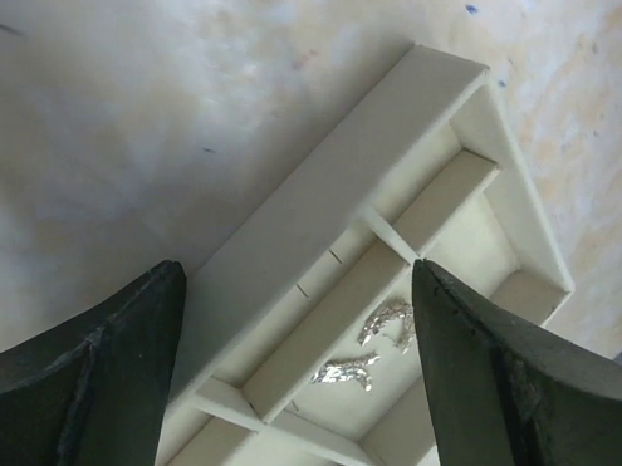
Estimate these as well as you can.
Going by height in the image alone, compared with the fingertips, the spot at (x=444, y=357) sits lower.
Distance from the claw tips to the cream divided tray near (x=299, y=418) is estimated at 76 mm.
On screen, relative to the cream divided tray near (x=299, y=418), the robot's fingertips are higher.
